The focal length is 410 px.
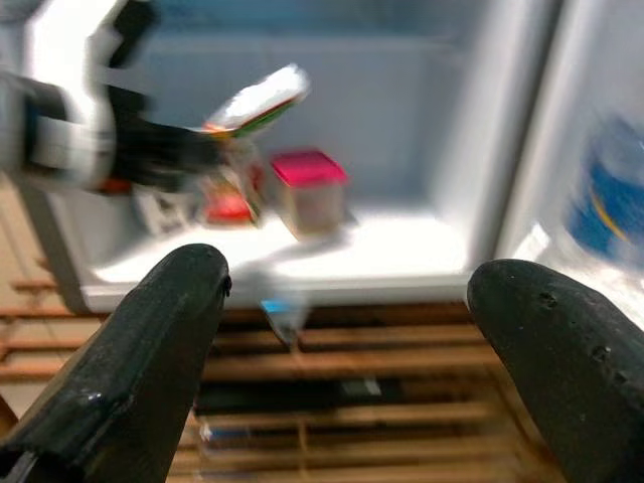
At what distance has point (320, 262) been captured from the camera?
39.6 cm

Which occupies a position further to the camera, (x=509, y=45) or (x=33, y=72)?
(x=509, y=45)

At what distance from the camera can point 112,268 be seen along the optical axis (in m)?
0.385

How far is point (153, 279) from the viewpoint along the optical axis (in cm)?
7.7

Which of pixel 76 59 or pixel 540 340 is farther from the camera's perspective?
pixel 76 59

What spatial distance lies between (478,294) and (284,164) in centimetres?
36.2

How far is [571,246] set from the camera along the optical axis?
0.611 ft

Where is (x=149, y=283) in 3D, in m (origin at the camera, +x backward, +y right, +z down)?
(-0.075, -0.032, 0.008)

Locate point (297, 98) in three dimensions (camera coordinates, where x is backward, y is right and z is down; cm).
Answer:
(-32.9, -2.0, -11.3)

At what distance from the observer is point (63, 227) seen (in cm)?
34.3

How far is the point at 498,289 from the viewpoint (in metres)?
0.089

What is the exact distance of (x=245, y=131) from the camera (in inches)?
12.59

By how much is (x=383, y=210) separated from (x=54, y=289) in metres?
0.364

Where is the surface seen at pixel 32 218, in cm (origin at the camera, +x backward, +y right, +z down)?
(-33.9, -24.2, -1.6)

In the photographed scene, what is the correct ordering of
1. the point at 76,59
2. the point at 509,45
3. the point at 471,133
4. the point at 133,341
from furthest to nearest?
the point at 471,133
the point at 509,45
the point at 76,59
the point at 133,341

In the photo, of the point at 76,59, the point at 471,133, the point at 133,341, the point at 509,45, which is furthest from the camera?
the point at 471,133

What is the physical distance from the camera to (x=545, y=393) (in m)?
0.077

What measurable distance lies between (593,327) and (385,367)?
0.298 metres

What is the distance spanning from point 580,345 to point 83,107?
22.9 cm

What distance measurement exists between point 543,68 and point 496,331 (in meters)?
0.265

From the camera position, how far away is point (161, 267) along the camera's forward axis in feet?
0.269

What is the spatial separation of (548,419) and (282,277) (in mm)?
315

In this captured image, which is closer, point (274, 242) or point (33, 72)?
point (33, 72)
